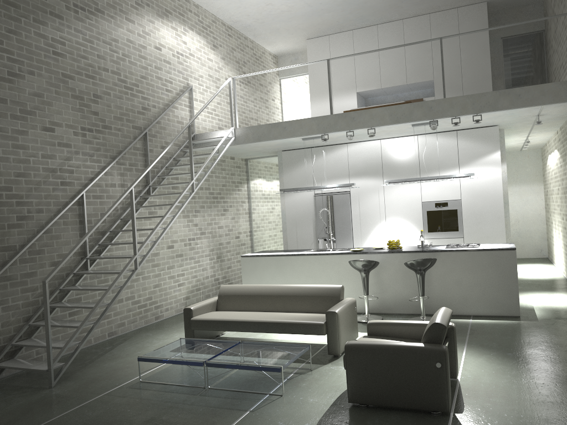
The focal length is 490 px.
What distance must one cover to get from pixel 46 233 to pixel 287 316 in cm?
324

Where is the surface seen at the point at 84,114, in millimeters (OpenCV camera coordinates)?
(-2823, -1398, 6982)

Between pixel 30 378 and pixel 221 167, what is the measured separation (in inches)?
230

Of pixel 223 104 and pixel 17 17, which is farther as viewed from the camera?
pixel 223 104

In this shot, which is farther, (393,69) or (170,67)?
(393,69)

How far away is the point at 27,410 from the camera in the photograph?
4548mm

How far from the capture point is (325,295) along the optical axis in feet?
20.5

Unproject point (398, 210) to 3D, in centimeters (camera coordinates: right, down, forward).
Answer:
(221, -5, 943)

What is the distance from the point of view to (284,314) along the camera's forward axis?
20.3 ft

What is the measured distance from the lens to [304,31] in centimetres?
1180

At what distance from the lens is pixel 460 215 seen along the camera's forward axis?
8.97 m

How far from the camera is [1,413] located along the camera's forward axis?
14.8 feet

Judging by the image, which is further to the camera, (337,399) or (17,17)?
(17,17)

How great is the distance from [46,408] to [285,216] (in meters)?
6.46

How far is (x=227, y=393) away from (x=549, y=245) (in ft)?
37.3

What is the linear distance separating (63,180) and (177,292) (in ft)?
9.97

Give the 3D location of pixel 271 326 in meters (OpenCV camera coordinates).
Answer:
(-0.14, 1.35, 5.79)

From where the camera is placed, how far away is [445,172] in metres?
9.07

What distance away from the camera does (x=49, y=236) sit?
20.7 feet

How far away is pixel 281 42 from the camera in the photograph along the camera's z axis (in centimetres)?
1247

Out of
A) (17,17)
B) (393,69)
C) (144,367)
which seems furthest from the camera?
(393,69)

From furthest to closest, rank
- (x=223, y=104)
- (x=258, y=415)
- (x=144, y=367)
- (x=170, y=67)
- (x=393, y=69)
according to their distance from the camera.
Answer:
1. (x=393, y=69)
2. (x=223, y=104)
3. (x=170, y=67)
4. (x=144, y=367)
5. (x=258, y=415)

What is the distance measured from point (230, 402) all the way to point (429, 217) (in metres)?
5.97
